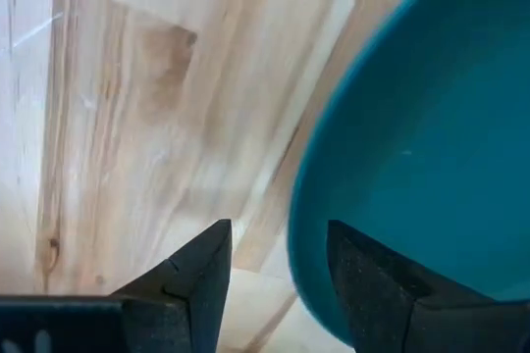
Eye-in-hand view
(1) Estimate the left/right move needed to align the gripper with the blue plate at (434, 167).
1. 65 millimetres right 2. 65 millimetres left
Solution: 1
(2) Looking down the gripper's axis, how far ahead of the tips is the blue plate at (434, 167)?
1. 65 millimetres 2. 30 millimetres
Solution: 2
